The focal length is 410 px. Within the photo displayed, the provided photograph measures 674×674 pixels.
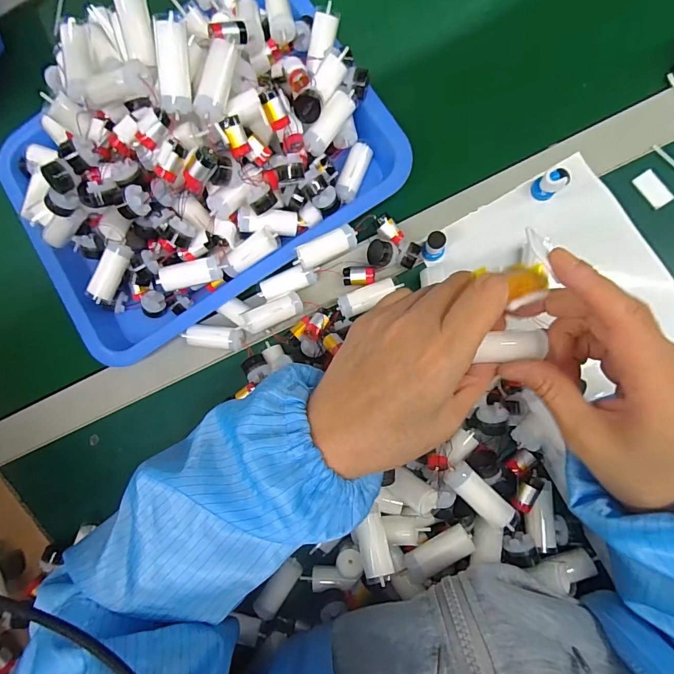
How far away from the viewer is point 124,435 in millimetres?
371

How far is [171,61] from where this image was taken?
271 millimetres

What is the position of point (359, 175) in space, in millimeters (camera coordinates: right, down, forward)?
(18, -141, 373)

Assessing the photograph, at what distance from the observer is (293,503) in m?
0.199

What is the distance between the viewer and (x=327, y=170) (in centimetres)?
34.9

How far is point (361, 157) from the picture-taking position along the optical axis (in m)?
0.367

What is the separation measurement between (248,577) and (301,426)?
0.097 metres

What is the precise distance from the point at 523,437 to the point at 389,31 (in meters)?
0.396

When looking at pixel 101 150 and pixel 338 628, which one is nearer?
pixel 338 628

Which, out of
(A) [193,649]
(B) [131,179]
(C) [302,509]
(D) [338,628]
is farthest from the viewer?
(B) [131,179]

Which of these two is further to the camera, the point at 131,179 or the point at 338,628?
the point at 131,179

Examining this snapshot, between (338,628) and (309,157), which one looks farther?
(309,157)

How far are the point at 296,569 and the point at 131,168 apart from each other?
342 millimetres

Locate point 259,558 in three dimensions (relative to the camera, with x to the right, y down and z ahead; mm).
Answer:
(-46, 129, 227)

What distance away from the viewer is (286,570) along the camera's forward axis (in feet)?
1.073

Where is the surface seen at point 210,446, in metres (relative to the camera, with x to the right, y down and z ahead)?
(-0.076, 0.066, 0.234)

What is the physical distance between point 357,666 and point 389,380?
0.178 m

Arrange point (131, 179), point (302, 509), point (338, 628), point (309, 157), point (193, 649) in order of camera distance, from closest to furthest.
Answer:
point (302, 509), point (193, 649), point (338, 628), point (131, 179), point (309, 157)

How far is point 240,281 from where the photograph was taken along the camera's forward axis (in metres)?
0.354

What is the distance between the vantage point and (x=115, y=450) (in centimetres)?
36.8

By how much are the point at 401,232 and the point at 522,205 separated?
102mm

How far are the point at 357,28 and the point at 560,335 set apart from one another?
364mm

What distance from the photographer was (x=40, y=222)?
0.348 m
